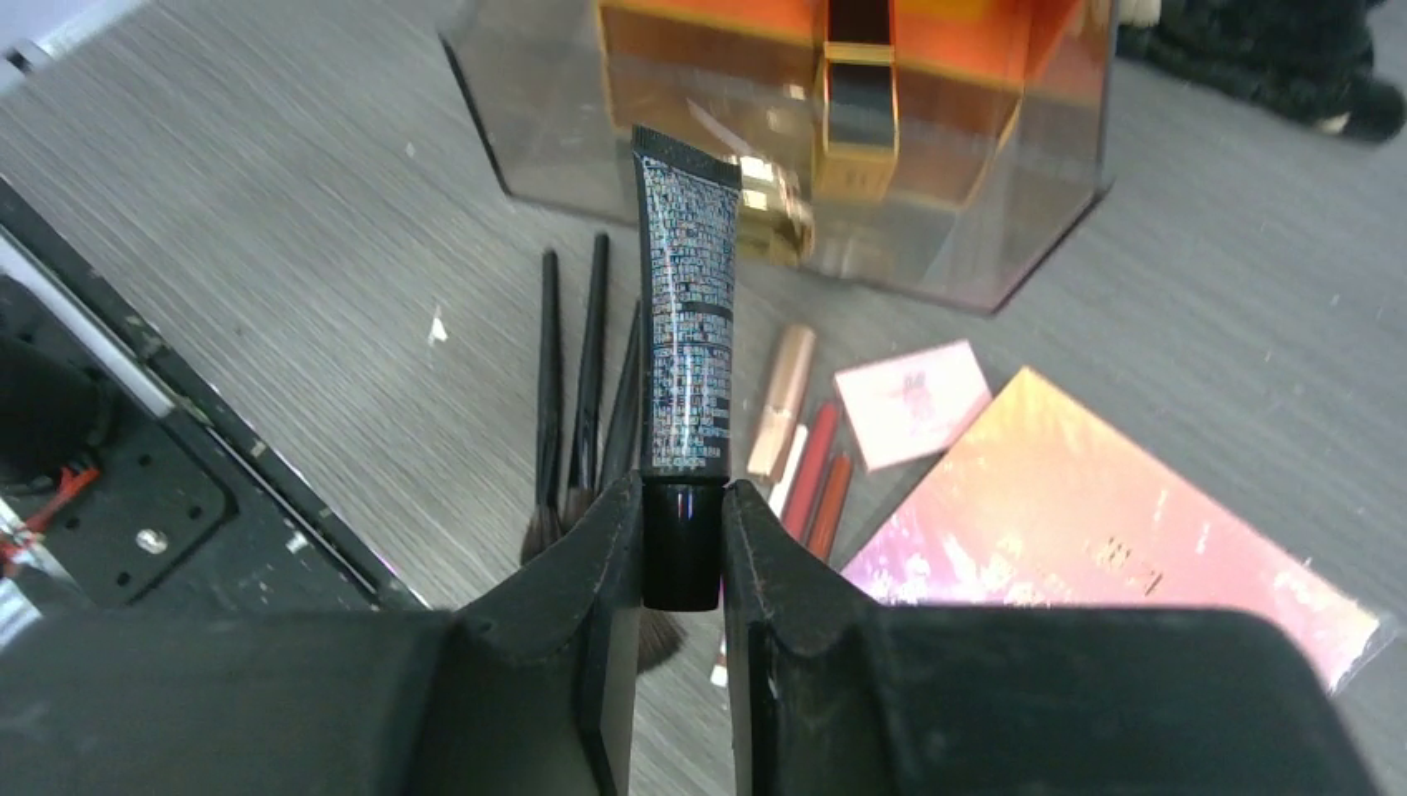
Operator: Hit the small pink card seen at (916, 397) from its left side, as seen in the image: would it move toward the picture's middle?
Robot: No
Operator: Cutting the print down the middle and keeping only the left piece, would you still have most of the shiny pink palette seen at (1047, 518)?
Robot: No
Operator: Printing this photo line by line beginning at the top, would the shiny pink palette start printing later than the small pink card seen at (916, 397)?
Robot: Yes
